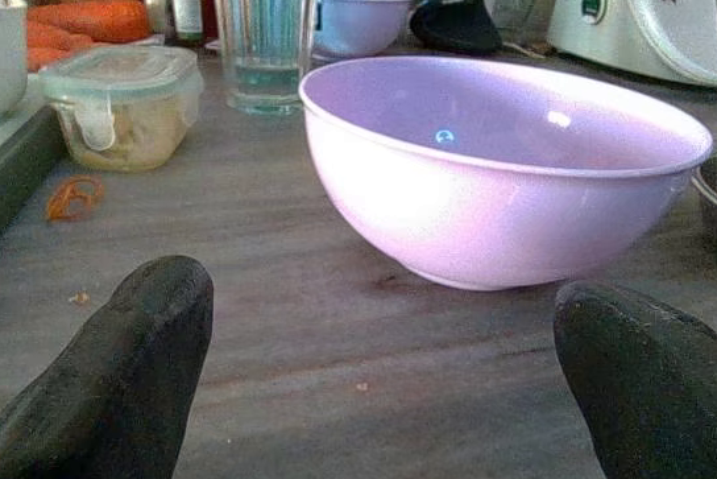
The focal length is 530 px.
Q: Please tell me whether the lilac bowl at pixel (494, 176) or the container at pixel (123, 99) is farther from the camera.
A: Of the two, the lilac bowl at pixel (494, 176) and the container at pixel (123, 99), the farther is the container.
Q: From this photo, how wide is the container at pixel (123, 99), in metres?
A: To fit around the container at pixel (123, 99), the fingers should spread 0.068 m.
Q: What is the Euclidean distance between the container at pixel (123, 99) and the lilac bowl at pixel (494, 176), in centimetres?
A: The distance from the container at pixel (123, 99) to the lilac bowl at pixel (494, 176) is 18.4 cm.
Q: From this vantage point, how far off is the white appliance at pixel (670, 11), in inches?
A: Seen from the camera, the white appliance at pixel (670, 11) lies at a depth of 19.1 in.
